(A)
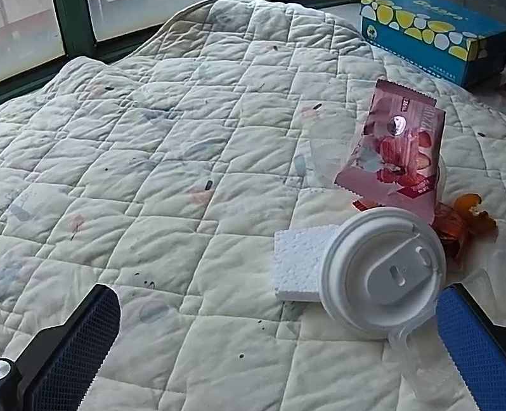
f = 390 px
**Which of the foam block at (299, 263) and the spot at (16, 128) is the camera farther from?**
the spot at (16, 128)

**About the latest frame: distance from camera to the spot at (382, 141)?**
311 millimeters

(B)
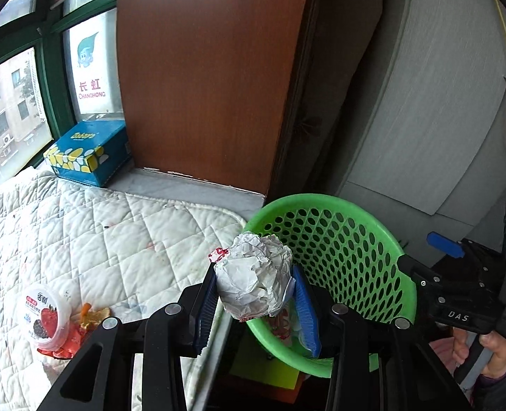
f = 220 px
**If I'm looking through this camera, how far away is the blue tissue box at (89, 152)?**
328 millimeters

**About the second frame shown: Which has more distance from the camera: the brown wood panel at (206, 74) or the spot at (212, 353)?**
the brown wood panel at (206, 74)

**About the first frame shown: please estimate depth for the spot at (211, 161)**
406 millimeters

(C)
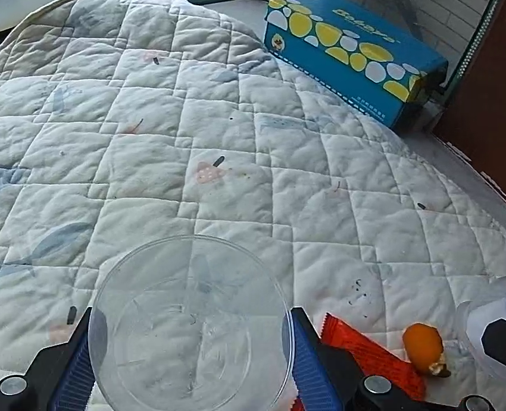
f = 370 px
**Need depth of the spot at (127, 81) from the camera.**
378 millimeters

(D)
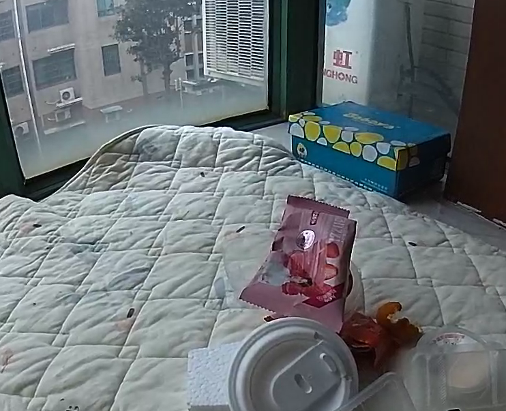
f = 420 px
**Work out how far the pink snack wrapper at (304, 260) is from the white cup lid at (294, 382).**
113 millimeters

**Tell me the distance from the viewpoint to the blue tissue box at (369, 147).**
587 millimeters

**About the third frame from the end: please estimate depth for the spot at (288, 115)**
296 millimeters

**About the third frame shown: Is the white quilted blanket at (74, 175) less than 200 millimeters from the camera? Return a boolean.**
false

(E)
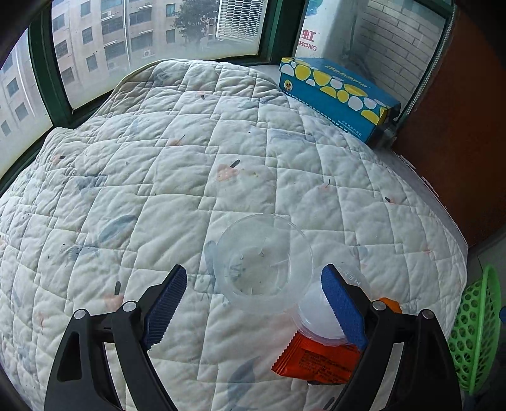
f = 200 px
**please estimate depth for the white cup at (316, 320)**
121 millimeters

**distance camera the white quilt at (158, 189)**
192 millimeters

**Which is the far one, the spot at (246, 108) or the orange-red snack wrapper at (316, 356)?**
the spot at (246, 108)

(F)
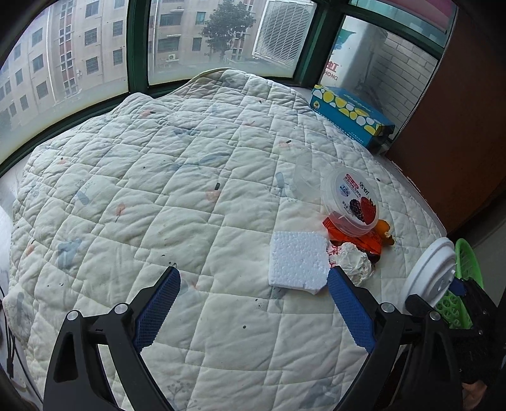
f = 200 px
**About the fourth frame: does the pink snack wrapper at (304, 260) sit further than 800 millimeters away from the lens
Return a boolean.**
false

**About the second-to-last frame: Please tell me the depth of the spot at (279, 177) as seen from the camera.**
217 millimeters

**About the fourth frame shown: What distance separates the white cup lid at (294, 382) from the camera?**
260 millimeters

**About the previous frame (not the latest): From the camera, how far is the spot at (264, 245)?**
175 millimeters

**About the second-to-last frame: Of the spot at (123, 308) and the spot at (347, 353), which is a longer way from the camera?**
the spot at (347, 353)

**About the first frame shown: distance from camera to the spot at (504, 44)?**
495 millimeters

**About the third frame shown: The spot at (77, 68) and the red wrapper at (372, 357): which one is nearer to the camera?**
the red wrapper at (372, 357)

